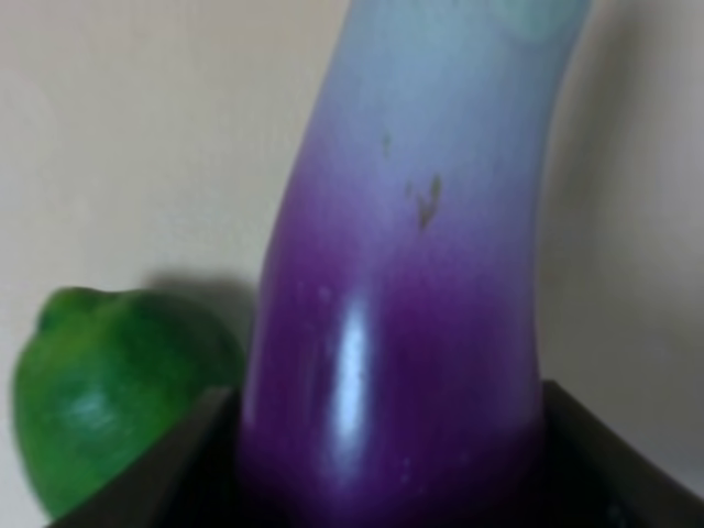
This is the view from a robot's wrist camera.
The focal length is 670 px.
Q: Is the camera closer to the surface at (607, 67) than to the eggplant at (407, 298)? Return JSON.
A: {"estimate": false}
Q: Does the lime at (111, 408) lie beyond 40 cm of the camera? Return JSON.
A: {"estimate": false}
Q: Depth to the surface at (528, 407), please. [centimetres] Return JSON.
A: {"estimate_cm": 9.7}
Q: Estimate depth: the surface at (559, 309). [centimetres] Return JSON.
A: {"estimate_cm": 21.1}
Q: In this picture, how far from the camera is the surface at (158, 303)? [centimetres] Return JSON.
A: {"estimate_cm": 18.7}
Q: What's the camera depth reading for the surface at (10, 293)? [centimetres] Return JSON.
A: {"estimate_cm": 22.6}
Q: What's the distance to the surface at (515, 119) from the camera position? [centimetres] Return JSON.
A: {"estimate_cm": 9.1}
